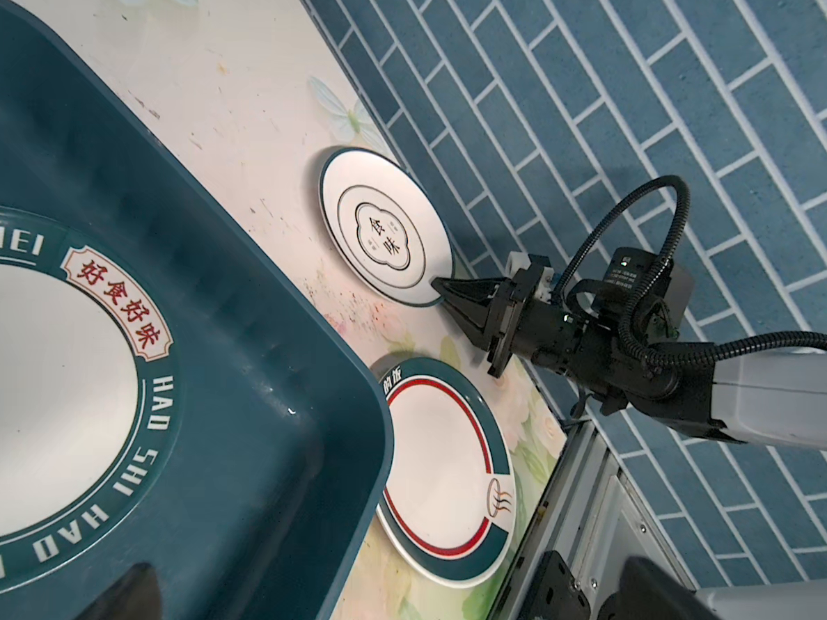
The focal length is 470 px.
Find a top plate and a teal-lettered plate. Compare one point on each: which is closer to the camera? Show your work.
Top plate: pixel (384, 223), depth ≈ 51.4 cm
Teal-lettered plate: pixel (449, 495), depth ≈ 41.9 cm
Compare the depths: 41.9 < 51.4
Answer: teal-lettered plate
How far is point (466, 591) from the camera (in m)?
0.395
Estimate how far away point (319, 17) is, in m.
0.666
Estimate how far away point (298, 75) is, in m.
0.520
